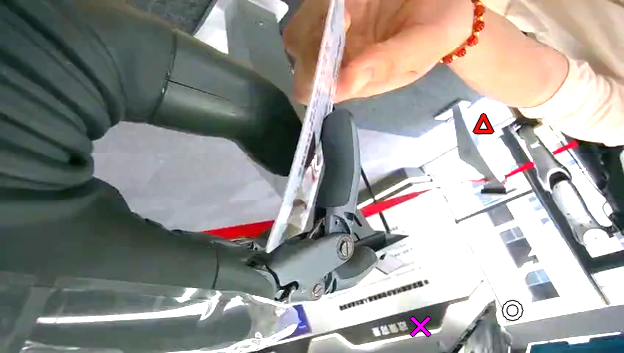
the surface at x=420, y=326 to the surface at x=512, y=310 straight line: 1.27m
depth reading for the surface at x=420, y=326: 4.53m
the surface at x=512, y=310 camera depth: 4.36m
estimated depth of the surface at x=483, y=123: 4.21m
